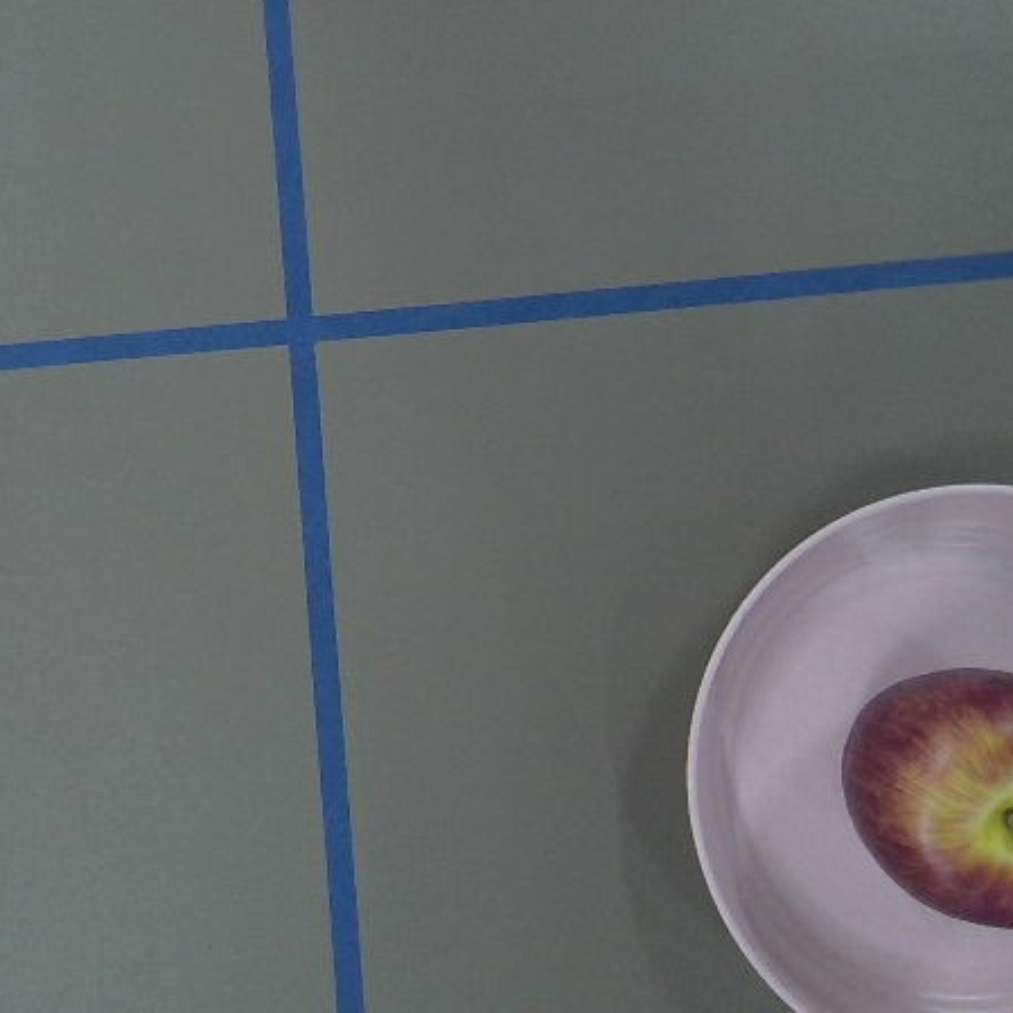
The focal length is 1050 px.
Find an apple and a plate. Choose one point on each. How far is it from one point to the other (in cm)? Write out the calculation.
Apple: pixel (991, 797), depth: about 30.7 cm
Plate: pixel (795, 700), depth: about 37.7 cm
Offset across the image: about 3.5 cm
Depth offset = 37.7 - 30.7 = 7.0 cm
Straight-line distance = sqrt(offset across the image^2 + depth offset^2) = sqrt(3.5^2 + 7.0^2) = 7.8 cm
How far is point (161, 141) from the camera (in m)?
0.410
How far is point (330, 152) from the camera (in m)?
0.406
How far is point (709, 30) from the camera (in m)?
0.401
